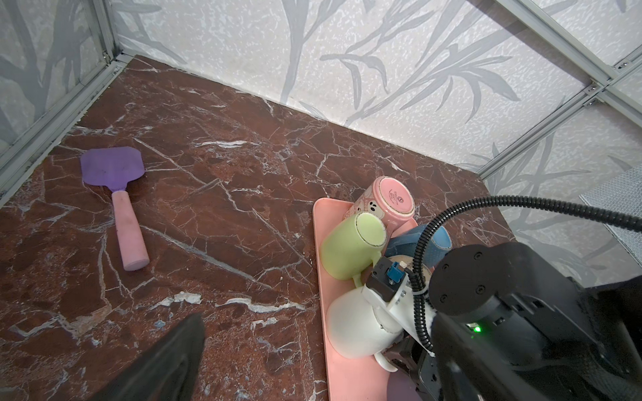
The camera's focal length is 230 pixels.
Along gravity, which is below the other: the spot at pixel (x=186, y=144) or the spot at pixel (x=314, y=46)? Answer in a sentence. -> Of the spot at pixel (x=186, y=144) and the spot at pixel (x=314, y=46), the spot at pixel (x=186, y=144) is lower.
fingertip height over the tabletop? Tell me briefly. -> The tool tip's height over the tabletop is 25.0 centimetres.
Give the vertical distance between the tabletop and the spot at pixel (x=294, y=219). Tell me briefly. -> The spot at pixel (x=294, y=219) is 0.0 centimetres above the tabletop.
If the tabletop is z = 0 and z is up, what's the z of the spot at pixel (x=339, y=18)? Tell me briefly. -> The spot at pixel (x=339, y=18) is 20.9 centimetres above the tabletop.
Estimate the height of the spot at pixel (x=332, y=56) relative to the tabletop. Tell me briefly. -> The spot at pixel (x=332, y=56) is 13.7 centimetres above the tabletop.
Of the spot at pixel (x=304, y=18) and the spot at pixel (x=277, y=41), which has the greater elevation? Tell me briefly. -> The one that's higher is the spot at pixel (x=304, y=18).
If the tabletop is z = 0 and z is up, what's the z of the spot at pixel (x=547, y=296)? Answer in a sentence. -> Measured up from the tabletop, the spot at pixel (x=547, y=296) is at 27.7 centimetres.
